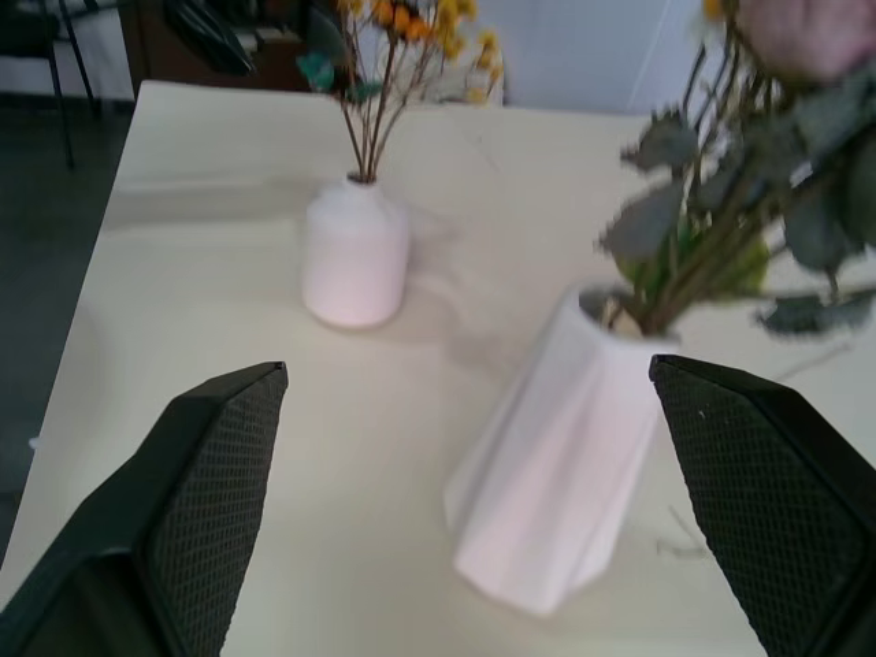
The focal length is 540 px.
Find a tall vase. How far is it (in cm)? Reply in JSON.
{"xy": [561, 459], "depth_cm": 18.7}
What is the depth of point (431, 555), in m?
0.24
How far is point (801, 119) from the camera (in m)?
0.12
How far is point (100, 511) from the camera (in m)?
0.06
